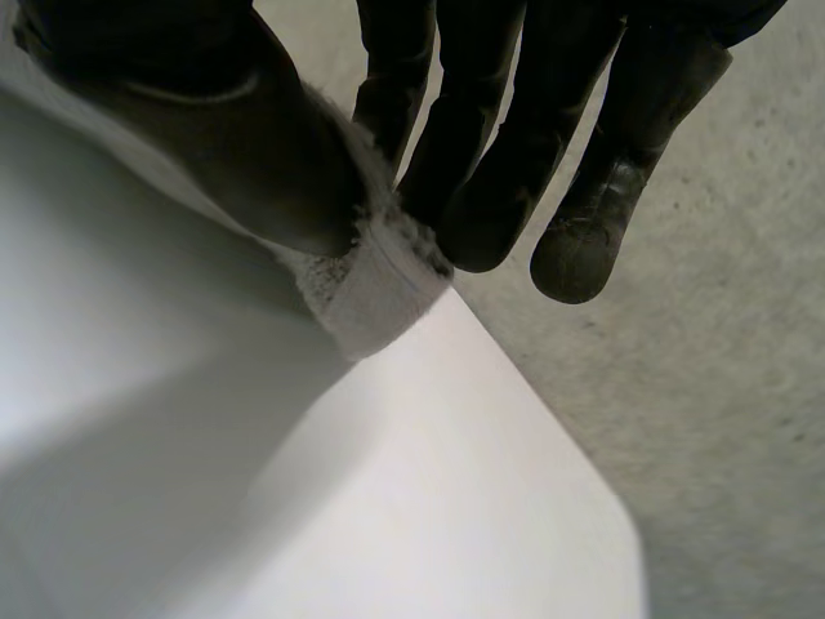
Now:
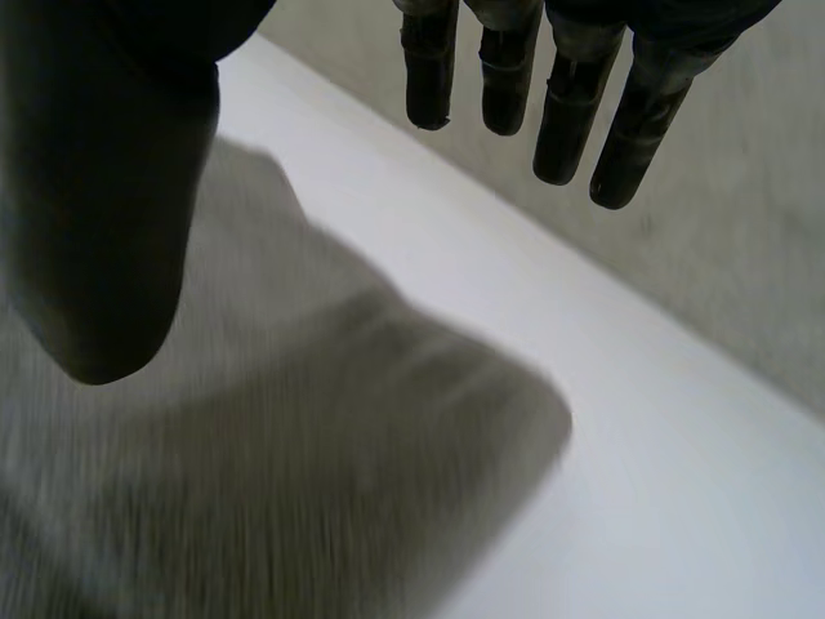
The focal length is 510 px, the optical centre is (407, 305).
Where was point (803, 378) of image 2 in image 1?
[554, 380]
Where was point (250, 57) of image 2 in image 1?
out of view
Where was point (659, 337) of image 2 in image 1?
[443, 317]
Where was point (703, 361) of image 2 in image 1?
[475, 348]
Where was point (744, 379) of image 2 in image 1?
[506, 371]
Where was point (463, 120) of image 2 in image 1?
[327, 57]
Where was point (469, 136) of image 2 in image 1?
[329, 75]
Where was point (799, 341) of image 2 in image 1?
[559, 348]
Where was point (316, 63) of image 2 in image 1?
out of view
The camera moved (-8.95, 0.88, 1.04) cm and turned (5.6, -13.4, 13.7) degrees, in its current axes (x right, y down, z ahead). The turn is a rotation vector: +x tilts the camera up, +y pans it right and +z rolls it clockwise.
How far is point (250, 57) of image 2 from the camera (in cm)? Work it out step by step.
In image 1: out of view, so can't triangulate
Depth by eye ≈ 71.8 cm
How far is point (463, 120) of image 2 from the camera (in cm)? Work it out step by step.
In image 1: (327, 57)
Lens distortion: small
Without the rotation = (327, 57) rotated by (-5.6, 13.4, -13.7) degrees = (399, 130)
Parallax in x = 399 − 463 = -64 px
Pixels from centre = 399 − 407 = -8 px
Depth = (focal length × move right − pixels from centre × move ahead) / parallax = (510 × (-8.95) − (-8) × 1.04) / (-64) = (-4564.5 − (-8.32)) / (-64) = -4556.18 / (-64) = 71.2 cm
